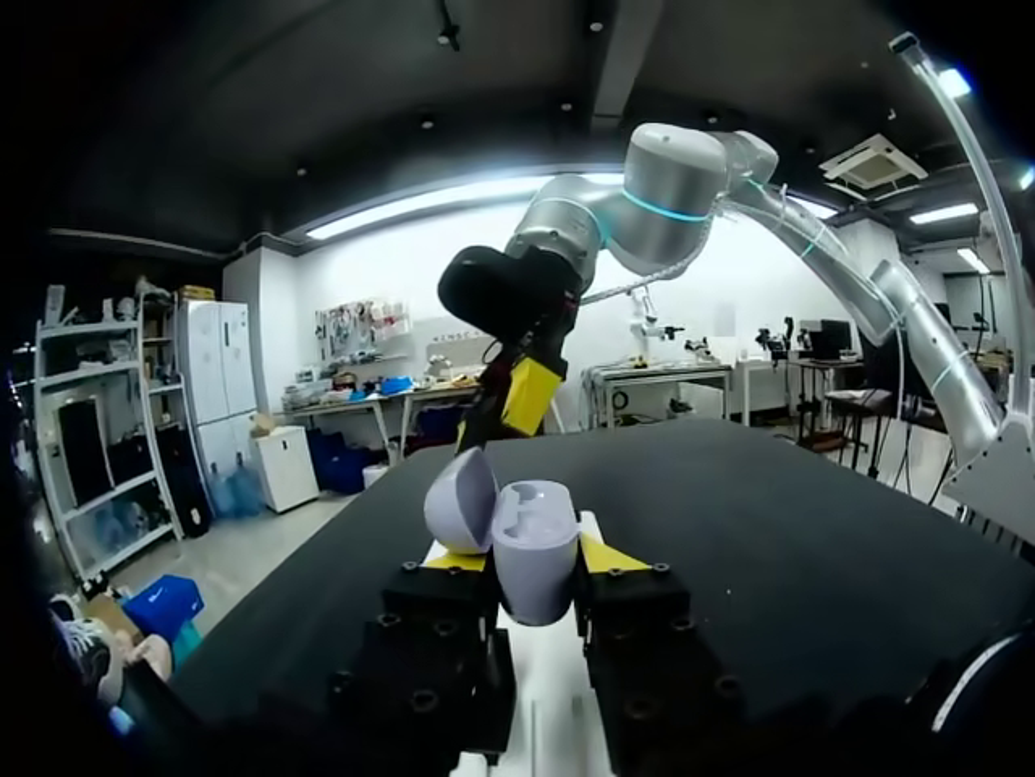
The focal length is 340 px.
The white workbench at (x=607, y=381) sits 234.9 centimetres from the camera.
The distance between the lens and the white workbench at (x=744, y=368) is 253.9 centimetres.
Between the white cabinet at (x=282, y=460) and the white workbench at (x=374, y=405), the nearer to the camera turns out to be the white cabinet.
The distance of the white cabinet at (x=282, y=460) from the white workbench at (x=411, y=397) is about 121.9 centimetres.
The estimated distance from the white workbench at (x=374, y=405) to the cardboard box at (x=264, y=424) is 99.2 centimetres.
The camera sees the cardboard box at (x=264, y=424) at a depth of 203.9 centimetres.
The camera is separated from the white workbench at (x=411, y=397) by 267.4 centimetres.
